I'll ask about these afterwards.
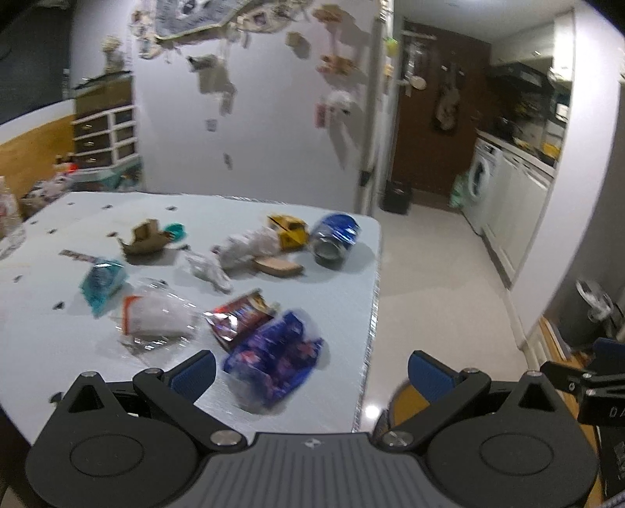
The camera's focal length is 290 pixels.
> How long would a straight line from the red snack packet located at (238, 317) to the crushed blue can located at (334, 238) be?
20.8cm
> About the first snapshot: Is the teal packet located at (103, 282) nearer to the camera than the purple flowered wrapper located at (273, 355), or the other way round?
The purple flowered wrapper
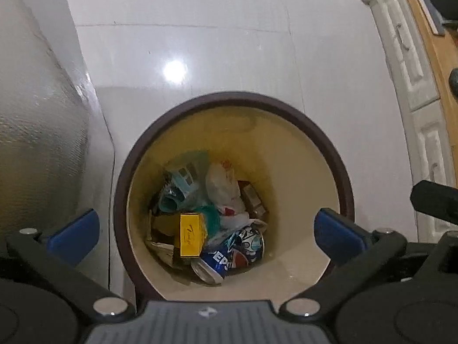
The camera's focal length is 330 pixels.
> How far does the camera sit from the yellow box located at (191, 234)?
38.8cm
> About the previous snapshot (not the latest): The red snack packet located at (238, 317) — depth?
36.3cm
